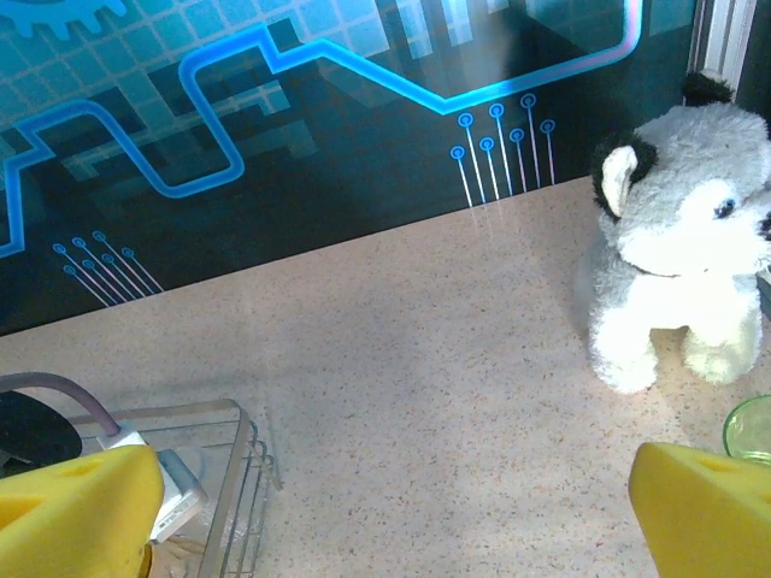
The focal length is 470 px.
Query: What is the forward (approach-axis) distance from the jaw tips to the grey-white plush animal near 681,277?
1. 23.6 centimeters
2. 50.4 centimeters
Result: 1
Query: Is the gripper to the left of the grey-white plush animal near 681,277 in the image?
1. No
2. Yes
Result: 2
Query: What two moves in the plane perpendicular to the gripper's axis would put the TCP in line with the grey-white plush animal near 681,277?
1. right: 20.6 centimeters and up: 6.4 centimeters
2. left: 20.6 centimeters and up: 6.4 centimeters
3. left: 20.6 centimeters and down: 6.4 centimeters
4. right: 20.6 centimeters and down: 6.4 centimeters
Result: 4
